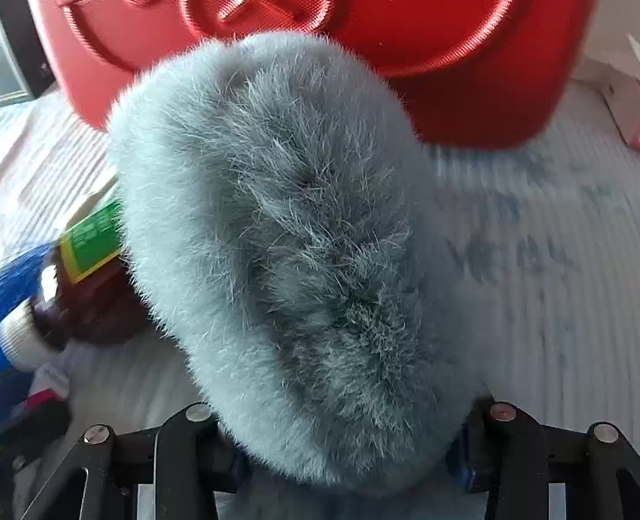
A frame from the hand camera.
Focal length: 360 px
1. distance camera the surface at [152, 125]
about 6.3 cm
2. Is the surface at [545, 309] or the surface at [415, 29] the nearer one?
the surface at [415, 29]
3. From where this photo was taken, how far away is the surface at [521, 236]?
about 15.4 cm
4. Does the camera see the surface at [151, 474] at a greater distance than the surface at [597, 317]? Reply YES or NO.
NO
